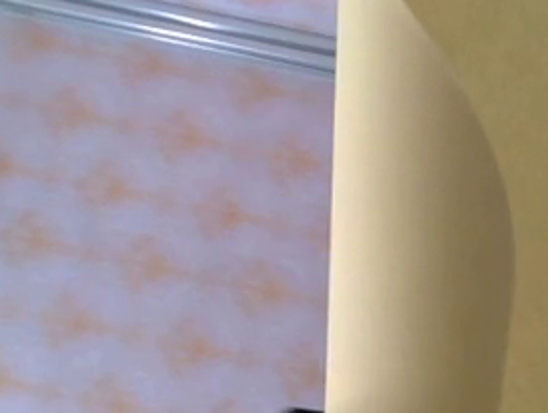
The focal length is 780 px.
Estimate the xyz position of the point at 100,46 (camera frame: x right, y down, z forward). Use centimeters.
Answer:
(-18.3, -17.1, 89.5)

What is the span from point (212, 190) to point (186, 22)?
18.1 cm

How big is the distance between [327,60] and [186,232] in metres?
0.237

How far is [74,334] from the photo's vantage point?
2.675ft

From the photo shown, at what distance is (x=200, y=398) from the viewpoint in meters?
0.787

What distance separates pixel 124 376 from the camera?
0.800m

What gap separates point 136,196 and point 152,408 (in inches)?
8.65

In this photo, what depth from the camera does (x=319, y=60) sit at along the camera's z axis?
85.3 centimetres

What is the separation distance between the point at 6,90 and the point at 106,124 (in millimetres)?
113

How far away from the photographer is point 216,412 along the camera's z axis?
30.78 inches

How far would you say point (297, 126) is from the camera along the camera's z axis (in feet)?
2.815

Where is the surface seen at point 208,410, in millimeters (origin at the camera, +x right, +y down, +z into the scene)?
(-64, 204, 783)

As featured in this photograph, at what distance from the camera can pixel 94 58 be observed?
2.926 ft

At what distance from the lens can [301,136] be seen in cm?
85.4

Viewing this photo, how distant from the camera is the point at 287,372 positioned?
787mm

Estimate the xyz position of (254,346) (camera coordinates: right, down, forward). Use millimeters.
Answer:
(-19, 142, 797)
